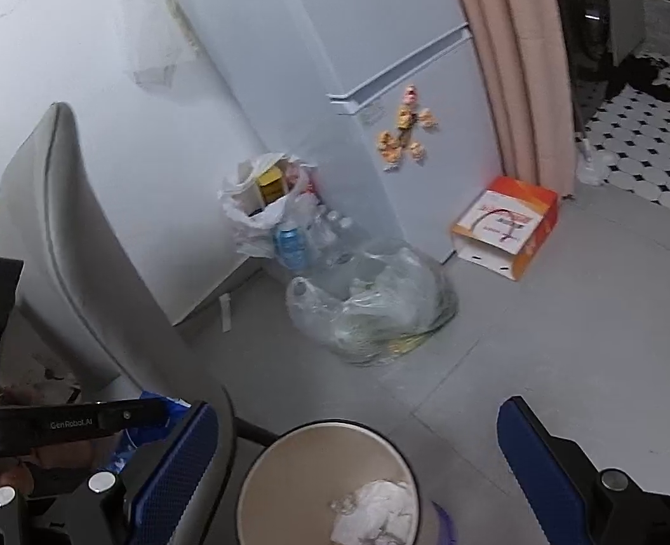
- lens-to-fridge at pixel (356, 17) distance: 63.0 cm
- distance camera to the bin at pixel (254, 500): 44.8 cm
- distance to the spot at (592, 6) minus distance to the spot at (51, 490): 57.9 cm
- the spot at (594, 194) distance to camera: 101.7 cm
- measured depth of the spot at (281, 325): 119.7 cm
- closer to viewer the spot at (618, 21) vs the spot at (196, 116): The spot at (196, 116)
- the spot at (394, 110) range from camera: 76.7 cm
